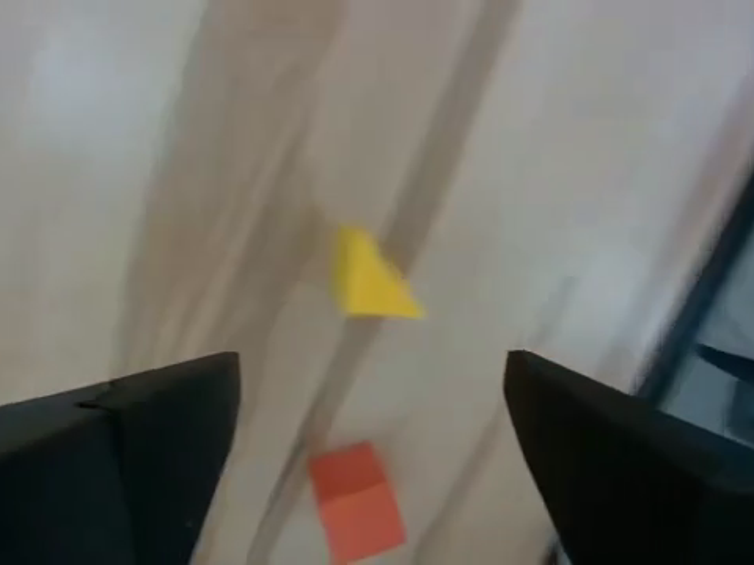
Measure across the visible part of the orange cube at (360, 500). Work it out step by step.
Actual size ~ 3.0 cm
Edges: (318, 513), (394, 491)
Size in pixels = sqrt((394 - 318)**2 + (513 - 491)**2) = 79 px
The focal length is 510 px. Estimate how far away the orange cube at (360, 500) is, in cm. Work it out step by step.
Distance = focal length * actual size / size in pixels = 510 * 3.0 / 79 = 19.4 cm
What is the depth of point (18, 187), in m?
0.18
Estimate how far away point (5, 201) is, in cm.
17.8
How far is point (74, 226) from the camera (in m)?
0.18
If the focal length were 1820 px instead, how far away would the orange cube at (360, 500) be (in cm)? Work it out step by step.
Distance = focal length * actual size / size in pixels = 1820 * 3.0 / 79 = 69.1 cm
